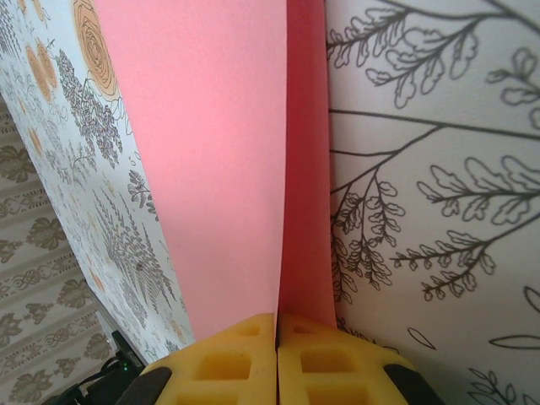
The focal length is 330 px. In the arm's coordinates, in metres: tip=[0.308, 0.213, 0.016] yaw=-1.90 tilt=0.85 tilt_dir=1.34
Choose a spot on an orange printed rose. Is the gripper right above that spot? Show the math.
Orange printed rose: pixel (93, 44)
Spot straight below the gripper: (289, 317)
Gap right in the picture ≈ -0.116 m
Gap up in the picture ≈ 0.068 m
Picture right, in the arm's axes = (cos(yaw), sin(yaw)) = (cos(-1.90), sin(-1.90)) = (-0.323, -0.946)
Picture up, in the arm's axes = (-sin(yaw), cos(yaw)) = (0.946, -0.323)
Move = gap right × picture right + gap up × picture up = -0.116 × (-0.323, -0.946) + 0.068 × (0.946, -0.323) = (0.102, 0.088) m
Target = tip + move = (0.308, 0.213) + (0.102, 0.088) = (0.410, 0.301) m
Distance to move = √(0.102² + 0.088²) = 0.135 m
Lined up (within 0.02 m)? 0.135 ≥ 0.02, so no
